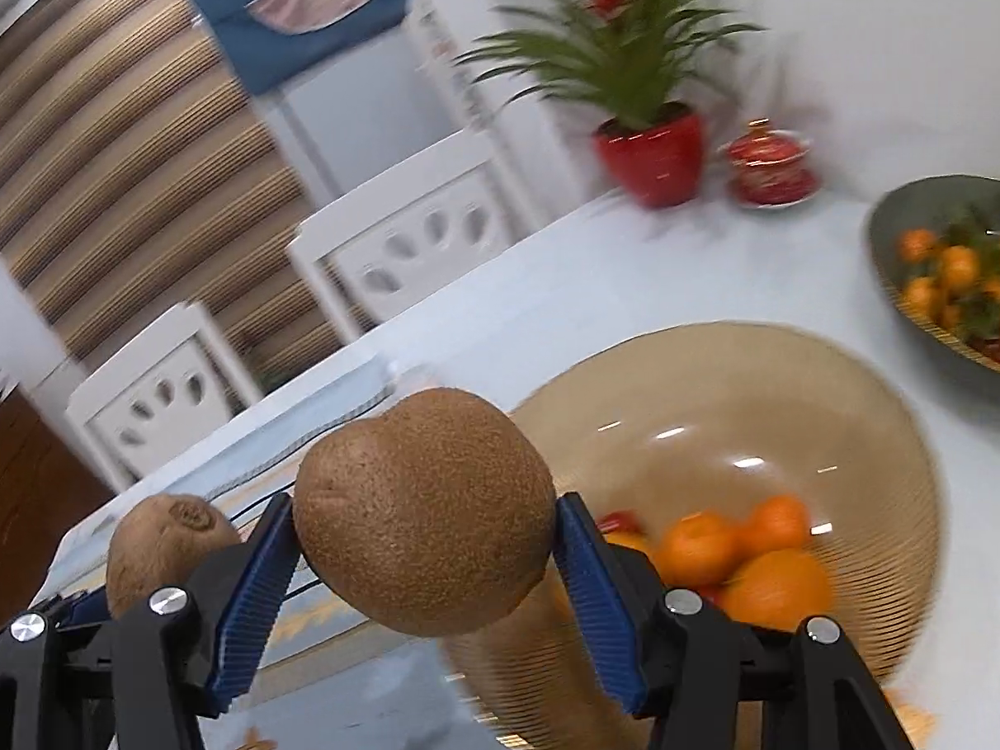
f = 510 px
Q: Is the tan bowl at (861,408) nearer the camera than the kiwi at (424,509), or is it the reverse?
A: kiwi
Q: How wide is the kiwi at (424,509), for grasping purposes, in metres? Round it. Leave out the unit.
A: 0.06
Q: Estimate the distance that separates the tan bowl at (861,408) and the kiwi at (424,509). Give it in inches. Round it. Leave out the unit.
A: 10
